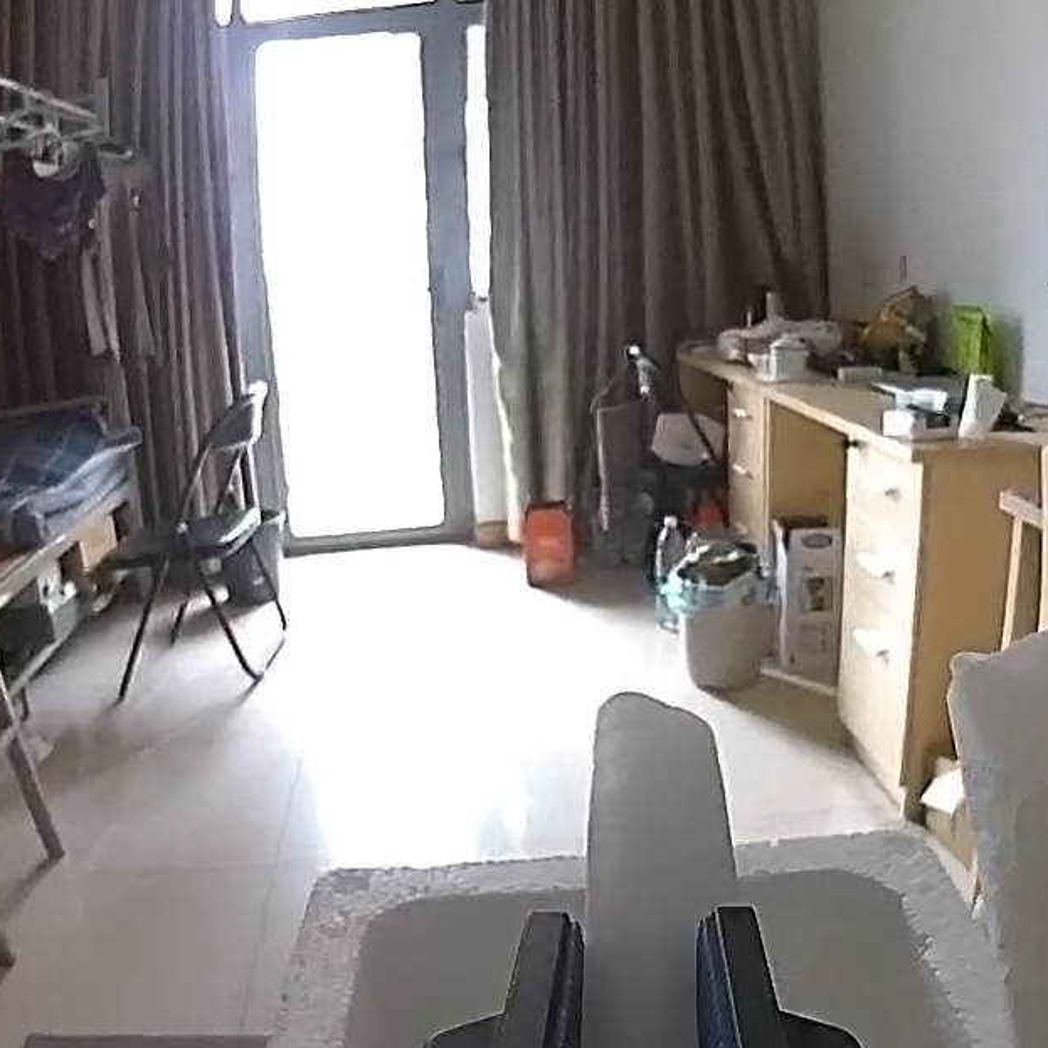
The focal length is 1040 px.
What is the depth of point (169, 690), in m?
2.594
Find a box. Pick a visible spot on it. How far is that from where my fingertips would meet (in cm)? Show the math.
Where the fingertips would meet: pixel (633, 944), depth ≈ 13.1 cm
Box: pixel (809, 554), depth ≈ 249.6 cm
Forward = object depth - fingertip depth = 249.6 - 13.1 = 236.5 cm
Right of the fingertips ≈ 42.5 cm
Down from the fingertips ≈ -32.6 cm
Total distance = sqrt(forward^2 + right^2 + down^2) = sqrt(236.5^2 + 42.5^2 + (-32.6)^2) = 242.5 cm
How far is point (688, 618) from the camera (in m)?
2.538
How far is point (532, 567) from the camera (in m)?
3.339
